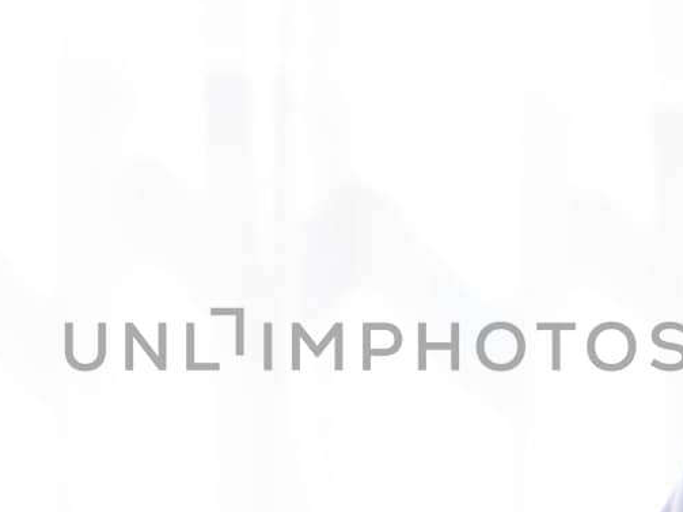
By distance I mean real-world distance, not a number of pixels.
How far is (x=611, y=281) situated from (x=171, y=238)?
2.23ft

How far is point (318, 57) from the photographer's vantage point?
2995mm

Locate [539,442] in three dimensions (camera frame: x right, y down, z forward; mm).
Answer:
(287, 270, 3062)

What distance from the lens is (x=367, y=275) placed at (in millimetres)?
3005

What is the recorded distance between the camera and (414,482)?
2.99 metres

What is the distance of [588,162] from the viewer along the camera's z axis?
3.14m

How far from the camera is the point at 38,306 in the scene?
2.83m

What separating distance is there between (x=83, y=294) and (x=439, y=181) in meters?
0.55

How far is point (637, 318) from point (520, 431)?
0.26 meters

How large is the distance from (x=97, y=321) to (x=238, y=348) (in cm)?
20

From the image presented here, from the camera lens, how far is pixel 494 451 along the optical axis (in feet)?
9.98

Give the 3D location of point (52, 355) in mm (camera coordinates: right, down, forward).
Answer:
(-386, 132, 2831)

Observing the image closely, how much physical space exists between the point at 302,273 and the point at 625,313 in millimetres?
514

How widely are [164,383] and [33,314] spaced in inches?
7.9

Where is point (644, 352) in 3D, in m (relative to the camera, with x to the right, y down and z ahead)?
(0.45, 0.14, 3.15)

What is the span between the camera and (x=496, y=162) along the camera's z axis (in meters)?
3.08

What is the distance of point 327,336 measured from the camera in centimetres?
296

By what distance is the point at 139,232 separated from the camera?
2894 mm
